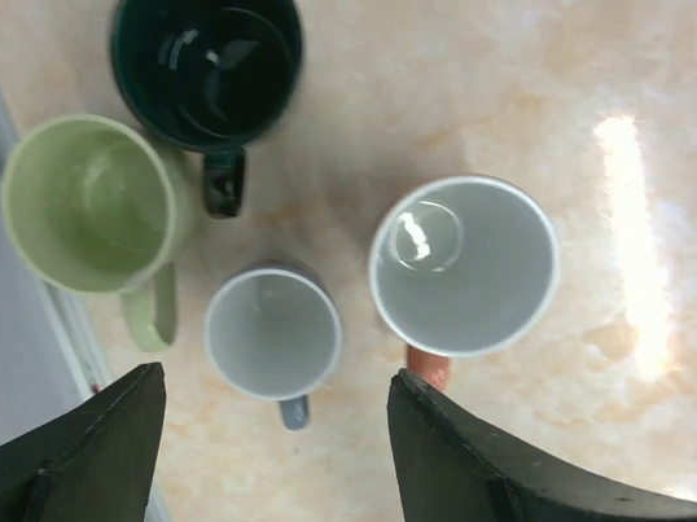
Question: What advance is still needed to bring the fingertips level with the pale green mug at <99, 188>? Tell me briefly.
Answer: Approximately 20.3 cm.

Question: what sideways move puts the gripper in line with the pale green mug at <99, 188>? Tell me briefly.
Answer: Just about 10.8 cm left.

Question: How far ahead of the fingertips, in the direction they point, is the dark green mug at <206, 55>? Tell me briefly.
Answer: 24.2 cm from the fingertips.

